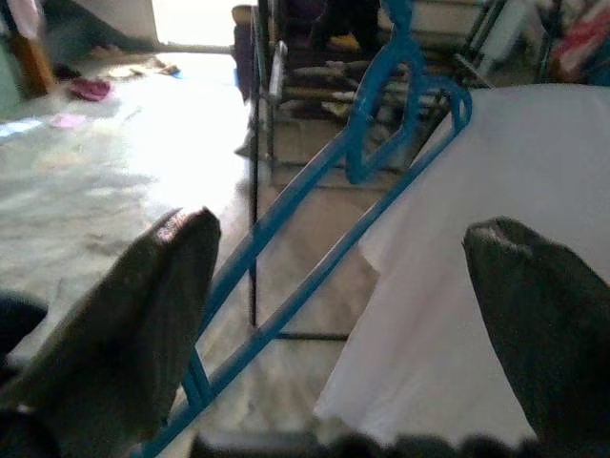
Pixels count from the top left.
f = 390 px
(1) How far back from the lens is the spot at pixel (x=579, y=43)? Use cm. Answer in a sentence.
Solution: Looking through the camera, the spot at pixel (x=579, y=43) is about 117.8 cm away.
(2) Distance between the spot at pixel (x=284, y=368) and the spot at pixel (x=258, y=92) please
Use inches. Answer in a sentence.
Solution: The spot at pixel (x=284, y=368) and the spot at pixel (x=258, y=92) sit about 24.4 in from each other.
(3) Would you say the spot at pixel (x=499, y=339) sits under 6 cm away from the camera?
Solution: No
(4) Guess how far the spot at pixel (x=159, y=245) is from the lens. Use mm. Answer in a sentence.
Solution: The camera is separated from the spot at pixel (x=159, y=245) by 73 mm.
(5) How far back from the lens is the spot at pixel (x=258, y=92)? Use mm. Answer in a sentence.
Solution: The camera is separated from the spot at pixel (x=258, y=92) by 791 mm.
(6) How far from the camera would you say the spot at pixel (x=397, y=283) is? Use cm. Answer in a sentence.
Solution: The spot at pixel (x=397, y=283) sits 49.2 cm from the camera.
